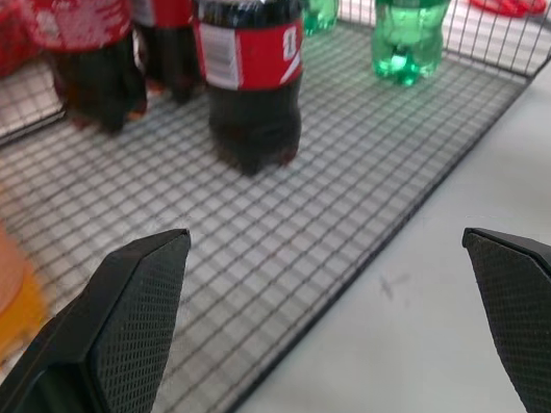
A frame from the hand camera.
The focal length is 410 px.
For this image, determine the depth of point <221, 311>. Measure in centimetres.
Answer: about 20.7 centimetres
